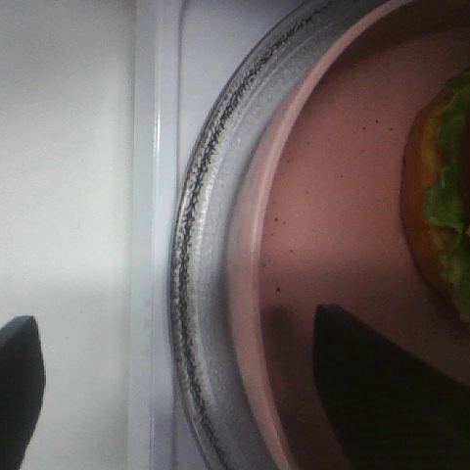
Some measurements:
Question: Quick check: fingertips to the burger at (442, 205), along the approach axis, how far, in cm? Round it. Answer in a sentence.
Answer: Along the tool axis, the burger at (442, 205) sits beyond the tool tip by 7 centimetres.

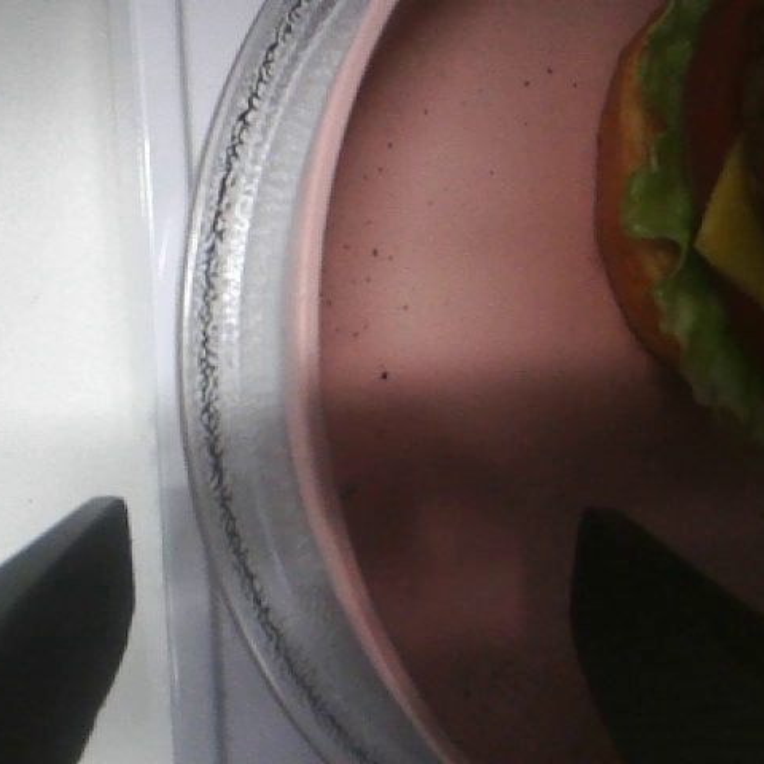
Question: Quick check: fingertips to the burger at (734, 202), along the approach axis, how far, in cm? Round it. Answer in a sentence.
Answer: Along the tool axis, the burger at (734, 202) sits beyond the tool tip by 6 centimetres.

